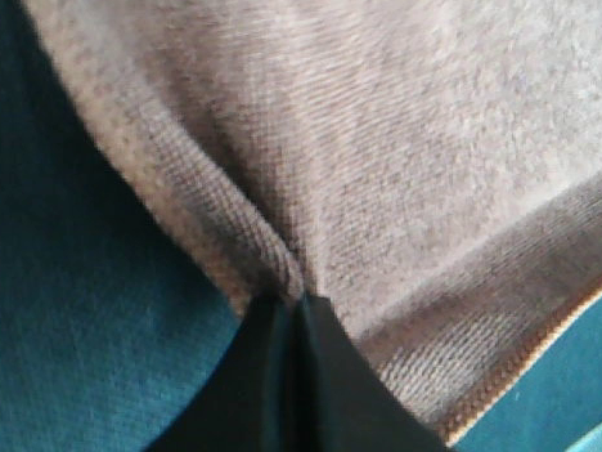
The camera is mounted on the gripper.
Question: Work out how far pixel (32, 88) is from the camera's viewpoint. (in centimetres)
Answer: 10.7 cm

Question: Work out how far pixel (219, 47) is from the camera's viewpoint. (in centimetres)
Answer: 12.1 cm

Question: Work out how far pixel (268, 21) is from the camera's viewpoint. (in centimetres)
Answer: 12.7 cm

